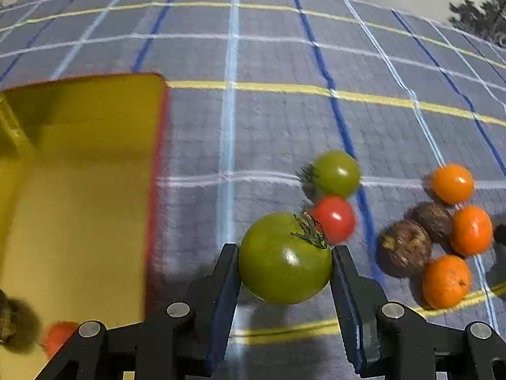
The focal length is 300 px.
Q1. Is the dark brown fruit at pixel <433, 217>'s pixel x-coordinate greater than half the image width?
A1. yes

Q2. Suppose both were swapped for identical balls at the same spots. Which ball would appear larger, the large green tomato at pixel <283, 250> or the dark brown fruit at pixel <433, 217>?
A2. the large green tomato

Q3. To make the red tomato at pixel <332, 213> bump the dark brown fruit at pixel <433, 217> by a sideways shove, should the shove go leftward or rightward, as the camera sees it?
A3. rightward

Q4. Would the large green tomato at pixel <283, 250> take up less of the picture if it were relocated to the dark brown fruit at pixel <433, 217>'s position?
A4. yes

